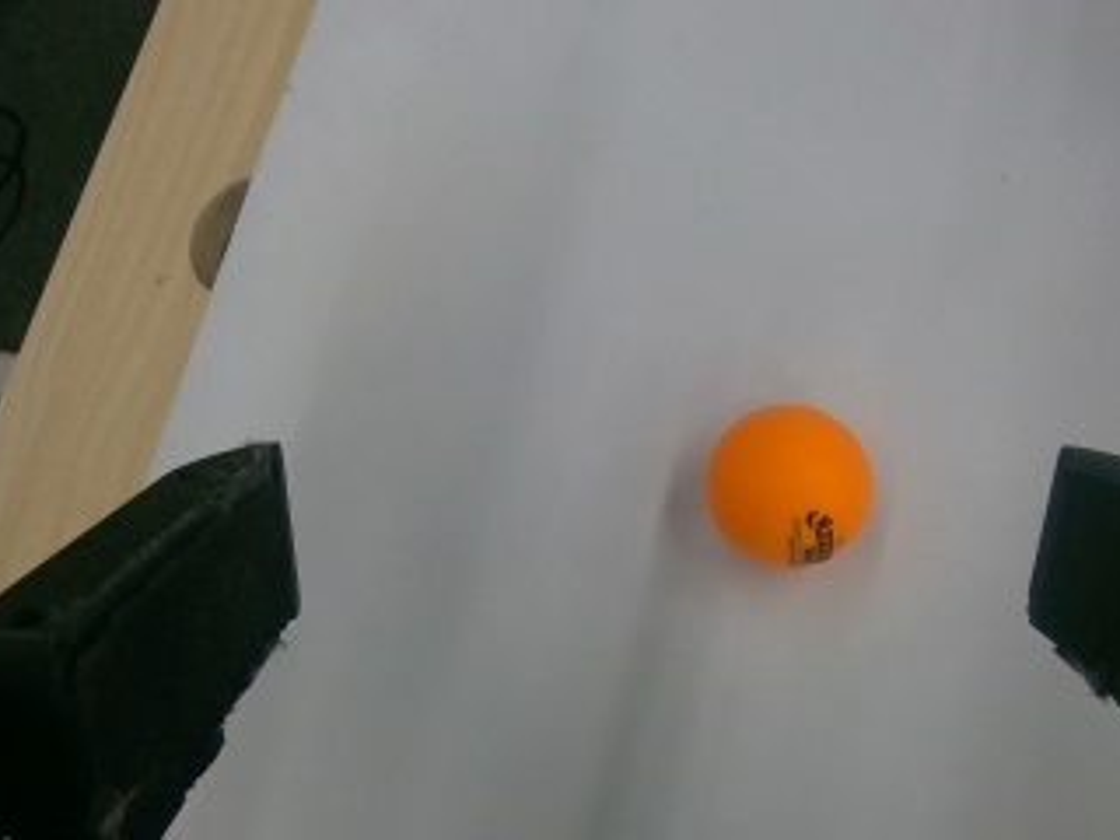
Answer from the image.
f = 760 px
<question>If arms enter from the left and right edges of the photo and the nearer arm always does the grasp, should the right arm take the wooden strip?
[a] no [b] yes</question>
<answer>[a]</answer>
<question>Someone says the wooden strip is farther from the camera than the orange ball. Are they right?
[a] no [b] yes</question>
<answer>[b]</answer>
<question>In which direction, right or left, would the orange ball travel across the frame if it were brought toward the middle?
[a] right [b] left</question>
<answer>[b]</answer>
<question>Which would a tape measure from the camera show a smaller reading for, the orange ball or the wooden strip?
[a] the wooden strip [b] the orange ball</question>
<answer>[b]</answer>
<question>When shrinking the frame from the left edge only, which survives the crop longest, the orange ball or the wooden strip?
[a] the orange ball [b] the wooden strip</question>
<answer>[a]</answer>
